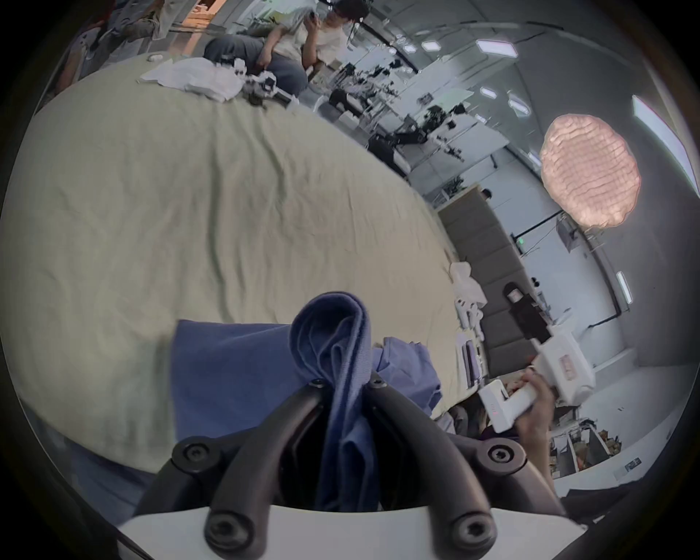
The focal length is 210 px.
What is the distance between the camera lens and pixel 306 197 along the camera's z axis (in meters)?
0.412

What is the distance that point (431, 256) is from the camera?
806mm

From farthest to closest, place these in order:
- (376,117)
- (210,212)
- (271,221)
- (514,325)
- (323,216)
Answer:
(376,117) → (514,325) → (323,216) → (271,221) → (210,212)

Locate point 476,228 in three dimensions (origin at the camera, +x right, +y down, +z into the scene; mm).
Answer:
(755, -316, 1070)

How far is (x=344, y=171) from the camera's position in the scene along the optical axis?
23.90 inches

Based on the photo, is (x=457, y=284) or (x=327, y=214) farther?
(x=457, y=284)

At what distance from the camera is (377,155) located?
2348 millimetres

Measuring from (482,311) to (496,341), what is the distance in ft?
0.576

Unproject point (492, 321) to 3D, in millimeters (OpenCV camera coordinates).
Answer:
(714, 205, 872)

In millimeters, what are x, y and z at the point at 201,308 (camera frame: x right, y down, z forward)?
(-170, 32, 196)

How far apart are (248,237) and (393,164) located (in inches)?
105.28

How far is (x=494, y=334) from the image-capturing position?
2.763ft

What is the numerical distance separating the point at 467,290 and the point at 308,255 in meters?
0.808

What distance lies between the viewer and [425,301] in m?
0.589

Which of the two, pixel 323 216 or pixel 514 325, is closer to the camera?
pixel 323 216

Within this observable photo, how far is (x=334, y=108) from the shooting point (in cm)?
289.8

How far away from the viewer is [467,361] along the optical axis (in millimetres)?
649

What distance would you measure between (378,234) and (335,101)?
3862 mm

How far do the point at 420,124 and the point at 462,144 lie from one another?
34.45 inches

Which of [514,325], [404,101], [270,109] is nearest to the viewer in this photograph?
[270,109]

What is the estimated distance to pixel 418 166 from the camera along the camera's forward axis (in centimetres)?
320.9

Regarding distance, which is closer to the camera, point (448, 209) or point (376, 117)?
point (448, 209)

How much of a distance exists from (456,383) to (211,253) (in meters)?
0.690
